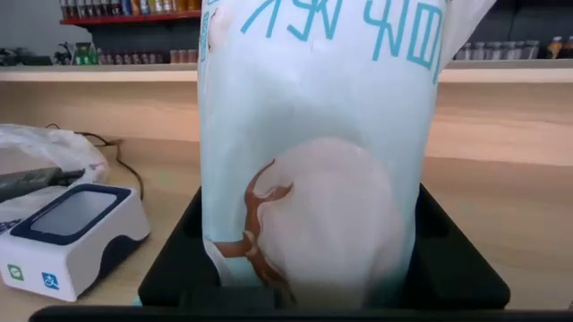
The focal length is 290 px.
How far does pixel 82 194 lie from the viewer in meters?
0.350

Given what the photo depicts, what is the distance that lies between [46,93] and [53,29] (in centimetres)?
251.1

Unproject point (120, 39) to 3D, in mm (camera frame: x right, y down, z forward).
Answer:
(-1395, -1027, 2432)

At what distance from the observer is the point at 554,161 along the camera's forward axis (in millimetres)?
501

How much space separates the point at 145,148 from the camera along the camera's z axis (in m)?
0.662

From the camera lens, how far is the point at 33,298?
290 millimetres

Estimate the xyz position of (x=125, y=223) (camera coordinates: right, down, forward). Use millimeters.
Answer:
(-183, 70, 332)

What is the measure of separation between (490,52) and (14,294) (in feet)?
6.897

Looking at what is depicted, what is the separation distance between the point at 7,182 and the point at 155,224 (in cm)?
25.5

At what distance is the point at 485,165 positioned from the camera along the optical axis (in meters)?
0.520

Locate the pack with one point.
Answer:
[312, 179]

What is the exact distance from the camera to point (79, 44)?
2.438 metres

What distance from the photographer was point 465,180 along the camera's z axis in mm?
494

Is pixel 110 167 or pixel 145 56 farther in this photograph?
pixel 145 56

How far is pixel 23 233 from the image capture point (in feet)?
0.946

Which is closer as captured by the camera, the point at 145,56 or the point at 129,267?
the point at 129,267

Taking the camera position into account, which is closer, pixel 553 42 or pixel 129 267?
pixel 129 267

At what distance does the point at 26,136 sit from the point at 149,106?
0.827 feet
